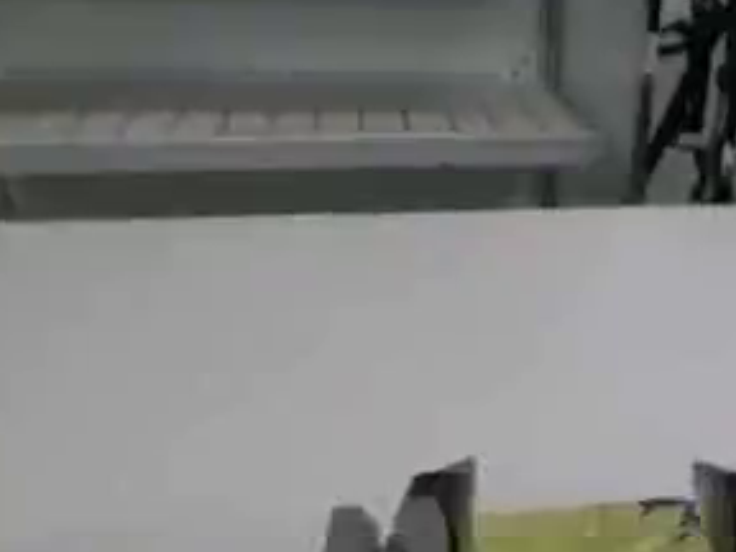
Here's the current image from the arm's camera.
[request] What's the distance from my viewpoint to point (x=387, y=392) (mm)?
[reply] 399
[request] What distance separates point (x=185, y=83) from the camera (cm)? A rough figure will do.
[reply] 132
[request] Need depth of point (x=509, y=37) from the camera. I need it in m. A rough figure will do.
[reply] 1.37
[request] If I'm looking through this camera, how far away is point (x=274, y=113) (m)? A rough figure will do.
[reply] 1.17
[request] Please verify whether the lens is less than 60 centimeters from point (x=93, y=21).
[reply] no
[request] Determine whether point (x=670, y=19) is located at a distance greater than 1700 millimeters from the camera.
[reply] no
